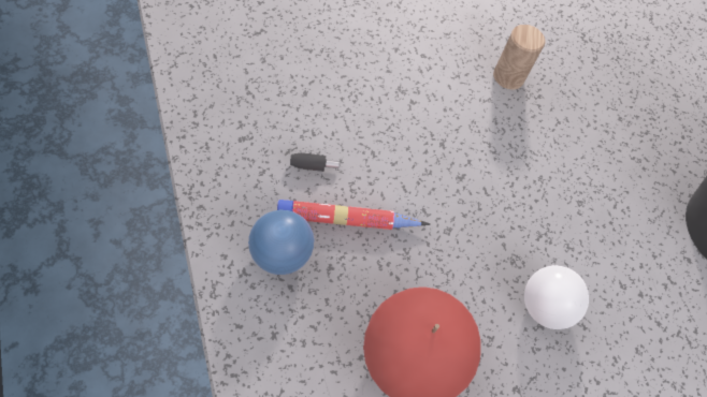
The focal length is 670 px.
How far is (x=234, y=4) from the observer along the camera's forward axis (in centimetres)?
56.5

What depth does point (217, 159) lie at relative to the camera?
49.7 centimetres

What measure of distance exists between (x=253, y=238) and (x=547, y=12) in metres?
0.353

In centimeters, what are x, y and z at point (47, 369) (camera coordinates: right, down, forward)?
(-50.7, 28.4, 116.6)

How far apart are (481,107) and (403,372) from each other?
0.249 metres

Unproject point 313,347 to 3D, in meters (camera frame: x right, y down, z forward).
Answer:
(-0.026, 0.096, 0.442)

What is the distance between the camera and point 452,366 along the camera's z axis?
0.384 m

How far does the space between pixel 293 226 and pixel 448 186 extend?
135 mm

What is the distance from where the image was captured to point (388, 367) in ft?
1.273

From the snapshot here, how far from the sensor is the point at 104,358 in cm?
118.2

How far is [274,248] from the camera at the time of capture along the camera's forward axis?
0.429m

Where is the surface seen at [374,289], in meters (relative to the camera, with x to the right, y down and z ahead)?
(0.015, 0.062, 0.464)

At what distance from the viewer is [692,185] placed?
533 mm

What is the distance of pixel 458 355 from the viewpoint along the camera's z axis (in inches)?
15.18

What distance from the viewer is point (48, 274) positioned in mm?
1238
